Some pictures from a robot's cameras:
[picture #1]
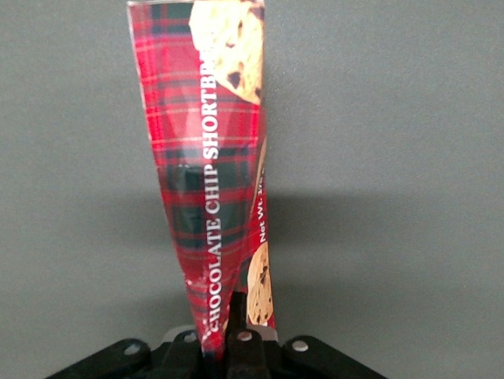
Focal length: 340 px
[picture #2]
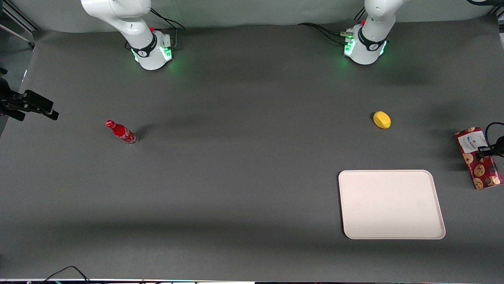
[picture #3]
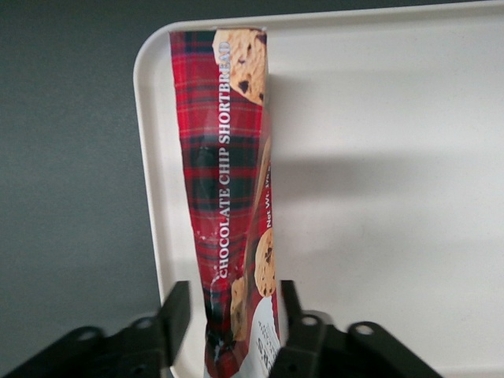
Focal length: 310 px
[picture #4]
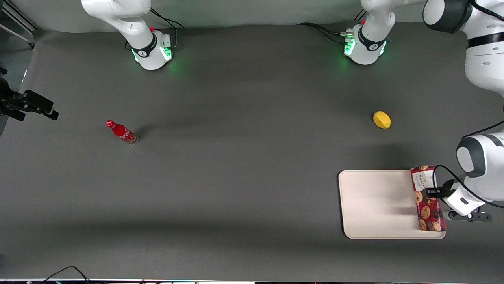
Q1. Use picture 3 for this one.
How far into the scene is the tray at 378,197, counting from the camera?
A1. 0.192 m, roughly.

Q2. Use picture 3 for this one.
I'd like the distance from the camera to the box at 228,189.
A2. Around 0.101 m.

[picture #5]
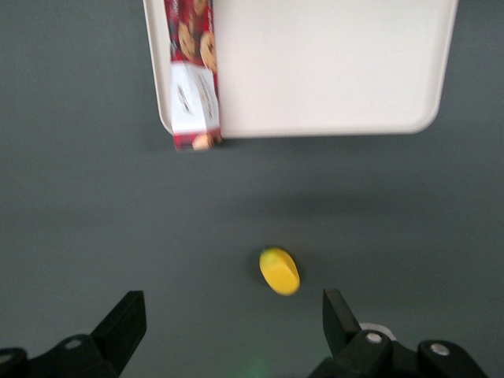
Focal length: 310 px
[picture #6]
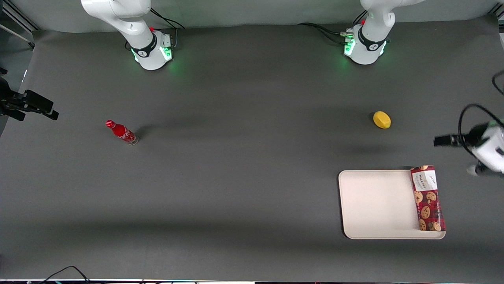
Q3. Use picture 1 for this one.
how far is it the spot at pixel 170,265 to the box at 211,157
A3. About 0.117 m apart.

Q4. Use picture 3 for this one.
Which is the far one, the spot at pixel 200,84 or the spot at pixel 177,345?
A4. The spot at pixel 177,345, I'd say.

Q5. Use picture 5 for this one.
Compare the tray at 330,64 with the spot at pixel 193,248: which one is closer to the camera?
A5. I'd say the tray at 330,64.

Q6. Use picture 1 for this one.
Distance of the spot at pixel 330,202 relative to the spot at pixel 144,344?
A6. About 0.112 m apart.

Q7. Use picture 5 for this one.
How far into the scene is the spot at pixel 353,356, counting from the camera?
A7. Maybe 0.093 m.

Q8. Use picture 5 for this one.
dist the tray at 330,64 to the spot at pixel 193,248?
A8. Roughly 0.332 m.

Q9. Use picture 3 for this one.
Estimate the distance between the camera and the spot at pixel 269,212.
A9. Roughly 0.134 m from the viewpoint.

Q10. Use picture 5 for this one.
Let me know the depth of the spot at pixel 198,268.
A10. Looks like 0.498 m.

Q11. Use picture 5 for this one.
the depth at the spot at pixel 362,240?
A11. It's about 0.476 m away.

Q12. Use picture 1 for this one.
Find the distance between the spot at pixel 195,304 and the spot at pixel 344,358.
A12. Looks like 0.048 m.

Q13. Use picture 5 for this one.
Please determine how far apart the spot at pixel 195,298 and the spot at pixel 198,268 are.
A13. Roughly 0.063 m.

